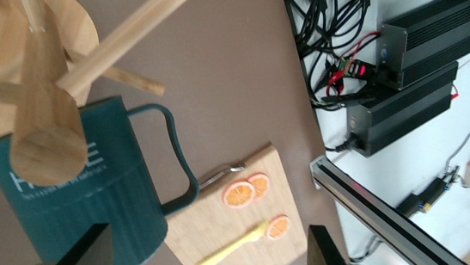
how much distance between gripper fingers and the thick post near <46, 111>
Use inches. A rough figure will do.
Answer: It measures 4 inches.
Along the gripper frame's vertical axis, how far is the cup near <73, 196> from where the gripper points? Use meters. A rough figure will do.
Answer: You'd move 0.02 meters up.
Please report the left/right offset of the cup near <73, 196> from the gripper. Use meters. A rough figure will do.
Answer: 0.07 meters left, roughly.
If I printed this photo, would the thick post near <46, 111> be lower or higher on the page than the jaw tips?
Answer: In the photo, the thick post near <46, 111> appears higher than the jaw tips.
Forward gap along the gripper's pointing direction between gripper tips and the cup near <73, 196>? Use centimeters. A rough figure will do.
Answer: Looks like 1 centimeter.
